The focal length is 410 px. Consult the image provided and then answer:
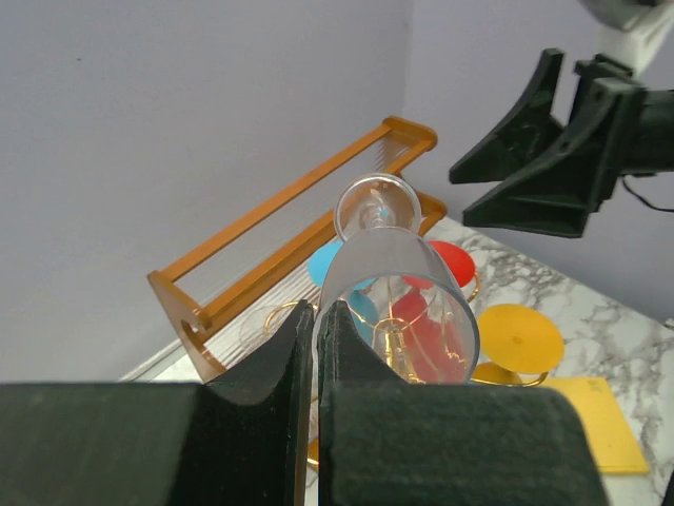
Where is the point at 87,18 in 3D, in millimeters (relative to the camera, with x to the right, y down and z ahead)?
(-279, -264, 450)

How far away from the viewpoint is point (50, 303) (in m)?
0.57

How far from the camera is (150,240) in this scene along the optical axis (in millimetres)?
643

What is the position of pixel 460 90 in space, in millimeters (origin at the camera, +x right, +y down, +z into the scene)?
(249, -350, 854)

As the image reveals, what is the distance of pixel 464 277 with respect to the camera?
0.41m

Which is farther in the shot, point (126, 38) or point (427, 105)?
point (427, 105)

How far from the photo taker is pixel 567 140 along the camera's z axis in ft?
0.84

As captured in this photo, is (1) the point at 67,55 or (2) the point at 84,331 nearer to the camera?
(1) the point at 67,55

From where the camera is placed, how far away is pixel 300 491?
0.08 meters

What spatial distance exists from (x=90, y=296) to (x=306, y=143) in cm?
45.5

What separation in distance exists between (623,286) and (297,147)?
707mm

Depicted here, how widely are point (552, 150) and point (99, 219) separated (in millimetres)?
560

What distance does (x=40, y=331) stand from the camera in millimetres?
580

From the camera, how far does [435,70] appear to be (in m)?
0.87

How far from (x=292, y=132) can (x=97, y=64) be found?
1.114 ft

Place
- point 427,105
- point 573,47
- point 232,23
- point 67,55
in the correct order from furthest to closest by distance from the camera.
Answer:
point 427,105 > point 573,47 > point 232,23 > point 67,55

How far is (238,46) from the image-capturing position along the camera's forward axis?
59.8 centimetres
